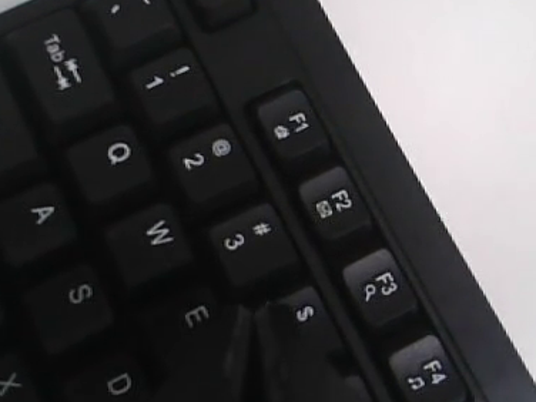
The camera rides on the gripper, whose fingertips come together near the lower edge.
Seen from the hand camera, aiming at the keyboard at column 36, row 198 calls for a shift up.
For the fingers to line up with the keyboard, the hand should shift 4 centimeters left.
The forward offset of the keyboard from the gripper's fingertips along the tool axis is 3 centimeters.
